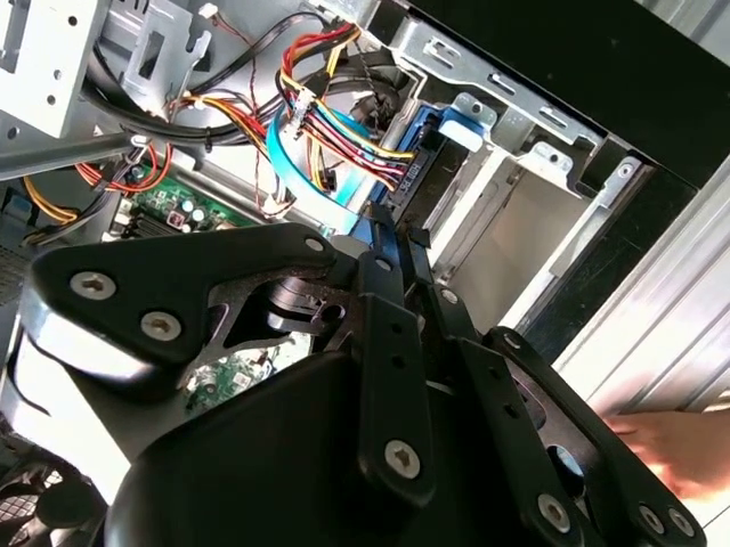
Tell me how far into the scene point (513, 169) sits, measured from the camera.
Options: 32.6 centimetres | 19.2 centimetres
32.6 centimetres
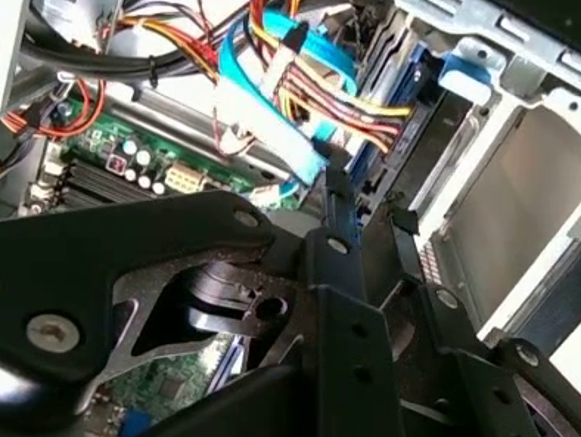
Tell me how far into the scene point (71, 25) sits, measured from the camera.
Options: 56.1 centimetres | 29.4 centimetres
29.4 centimetres
